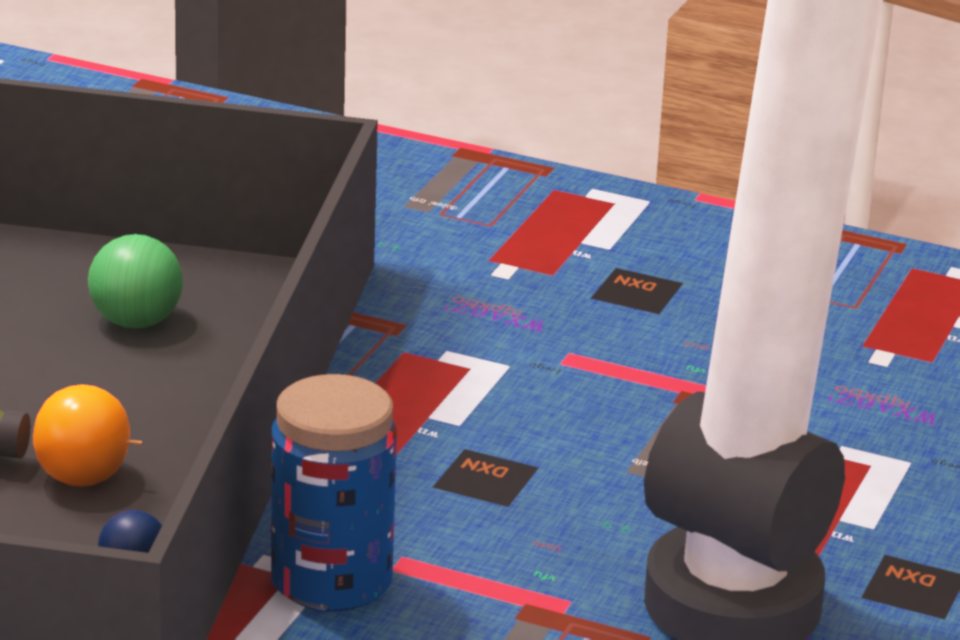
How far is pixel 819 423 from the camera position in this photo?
79.77 inches

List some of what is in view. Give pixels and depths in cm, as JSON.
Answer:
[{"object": "jar", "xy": [333, 492], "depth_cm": 175.5}]

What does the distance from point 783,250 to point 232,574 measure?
0.407 metres

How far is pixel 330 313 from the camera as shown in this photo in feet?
6.727

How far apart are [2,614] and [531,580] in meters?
0.351

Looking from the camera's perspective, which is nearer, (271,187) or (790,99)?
(790,99)

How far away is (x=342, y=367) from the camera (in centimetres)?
206.8

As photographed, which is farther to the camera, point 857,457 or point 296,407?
point 857,457

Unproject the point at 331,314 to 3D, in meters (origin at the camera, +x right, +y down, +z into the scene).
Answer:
(-0.104, -0.004, 2.055)

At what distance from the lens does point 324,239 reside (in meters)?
1.996

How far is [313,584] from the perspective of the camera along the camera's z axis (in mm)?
1788

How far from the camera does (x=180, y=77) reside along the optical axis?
120.73 inches

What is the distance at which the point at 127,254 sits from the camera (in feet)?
6.769

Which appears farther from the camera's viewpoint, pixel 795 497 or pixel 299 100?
pixel 299 100

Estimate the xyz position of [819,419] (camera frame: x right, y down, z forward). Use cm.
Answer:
(23.4, 6.9, 203.1)

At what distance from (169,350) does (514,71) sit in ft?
7.018

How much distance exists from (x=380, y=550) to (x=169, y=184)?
0.497 meters

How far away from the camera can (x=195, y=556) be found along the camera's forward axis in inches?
67.52
